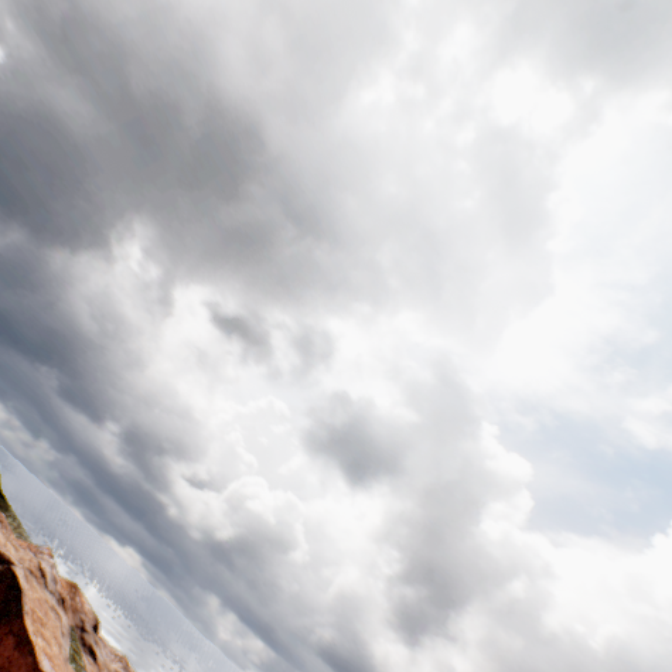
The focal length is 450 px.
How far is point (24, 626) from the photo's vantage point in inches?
1118

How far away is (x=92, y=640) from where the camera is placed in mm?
43583

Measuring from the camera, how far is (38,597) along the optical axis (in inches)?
1440

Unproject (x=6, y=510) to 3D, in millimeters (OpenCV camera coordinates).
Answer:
(-37261, 19680, 47916)

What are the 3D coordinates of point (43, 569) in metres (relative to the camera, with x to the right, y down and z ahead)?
(-27.22, 21.65, 39.33)

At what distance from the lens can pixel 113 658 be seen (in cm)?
4569

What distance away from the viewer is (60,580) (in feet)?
141

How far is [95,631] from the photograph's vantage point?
4467cm

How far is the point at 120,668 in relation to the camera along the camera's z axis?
45571mm

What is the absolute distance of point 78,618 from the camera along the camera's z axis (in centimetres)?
4306

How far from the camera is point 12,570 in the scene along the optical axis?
30.1m

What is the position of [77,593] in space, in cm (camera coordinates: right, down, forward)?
(-2727, 2701, 4461)
